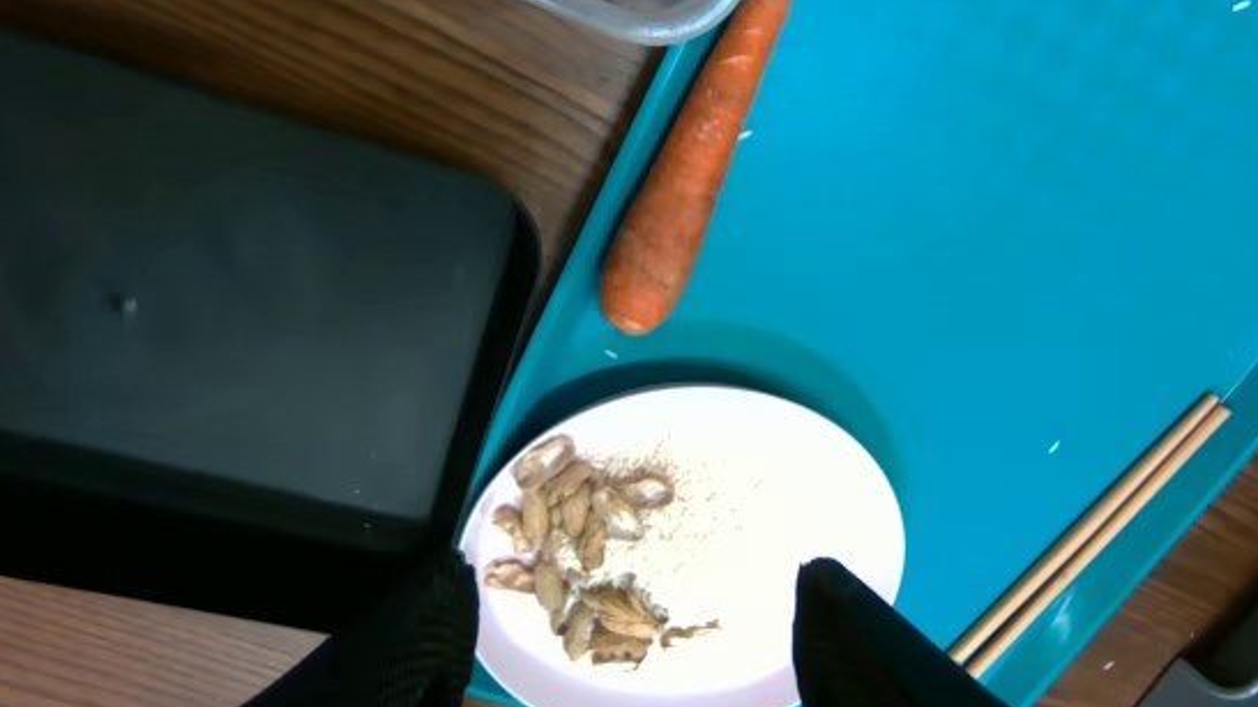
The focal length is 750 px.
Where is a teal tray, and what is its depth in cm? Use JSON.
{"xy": [1042, 226], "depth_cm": 28.2}
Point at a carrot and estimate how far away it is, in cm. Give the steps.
Position in the image: (664, 229)
Opposite edges: (672, 130), (731, 156)
Span in pixels = √((731 − 672)² + (156 − 130)²) = 64 px
Actual span ≈ 2.1 cm
Depth = focal length × actual span / span in pixels = 750 × 2.1 / 64 = 24.6 cm
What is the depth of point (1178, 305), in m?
0.300
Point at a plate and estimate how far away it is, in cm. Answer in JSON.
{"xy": [786, 500], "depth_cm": 31.1}
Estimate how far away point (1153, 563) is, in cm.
33.8
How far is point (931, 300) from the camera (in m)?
0.289
